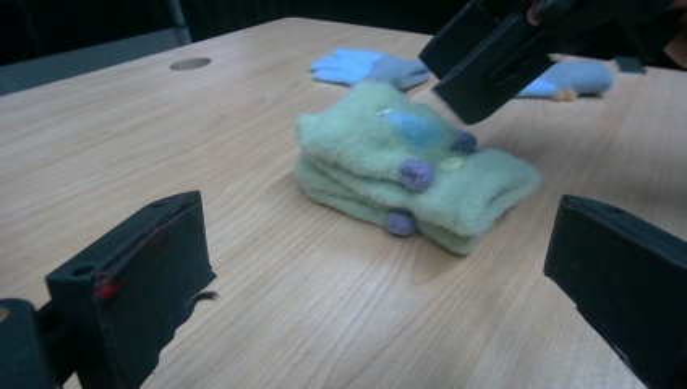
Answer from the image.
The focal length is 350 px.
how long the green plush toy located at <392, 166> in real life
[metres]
0.109
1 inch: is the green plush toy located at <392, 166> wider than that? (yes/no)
yes
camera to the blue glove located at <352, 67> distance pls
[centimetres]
36.2
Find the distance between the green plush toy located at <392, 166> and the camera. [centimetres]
16.7
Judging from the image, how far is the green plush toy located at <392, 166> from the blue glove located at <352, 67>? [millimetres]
228
